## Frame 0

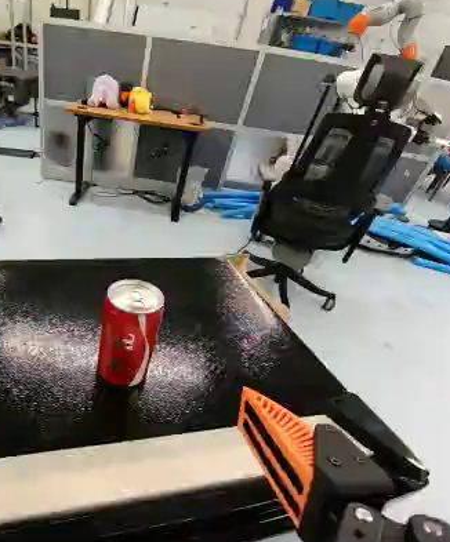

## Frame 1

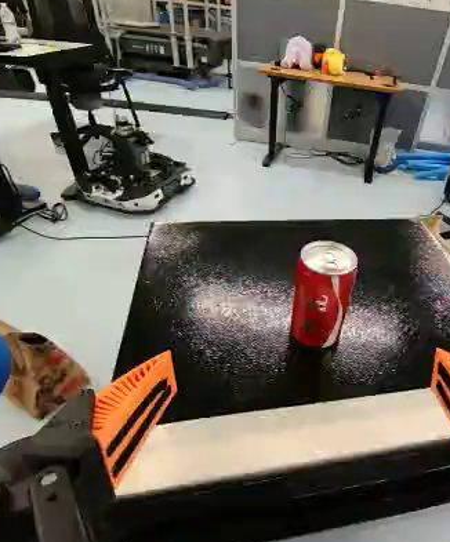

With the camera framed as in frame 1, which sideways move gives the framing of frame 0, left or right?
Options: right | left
right
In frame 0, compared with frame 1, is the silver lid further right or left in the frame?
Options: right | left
left
